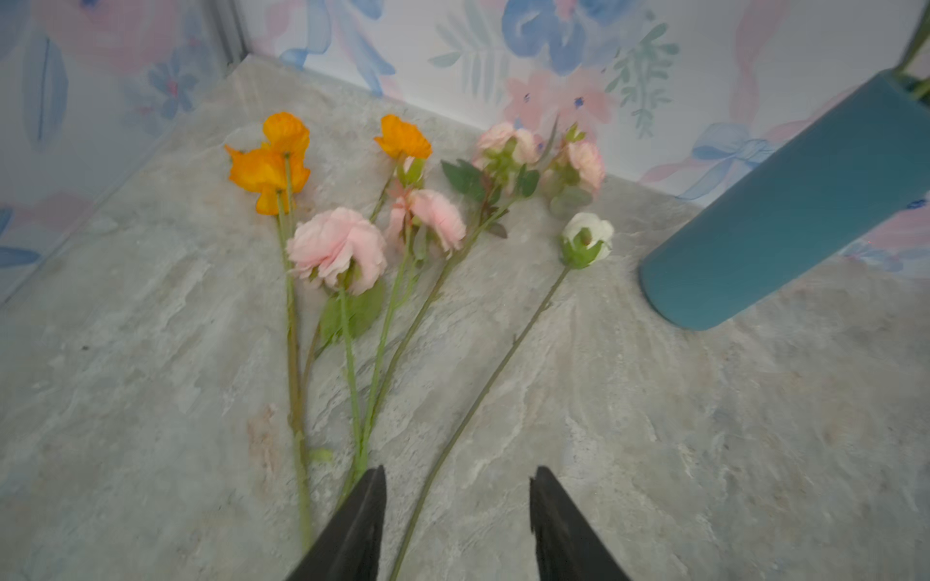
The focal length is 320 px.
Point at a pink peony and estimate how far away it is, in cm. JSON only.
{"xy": [337, 238], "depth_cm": 24.7}
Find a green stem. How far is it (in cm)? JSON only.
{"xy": [544, 305], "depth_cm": 33.2}
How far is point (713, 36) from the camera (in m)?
0.35
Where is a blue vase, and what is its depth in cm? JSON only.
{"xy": [744, 228], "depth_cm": 27.1}
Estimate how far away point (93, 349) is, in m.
0.23
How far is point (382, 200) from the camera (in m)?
0.35
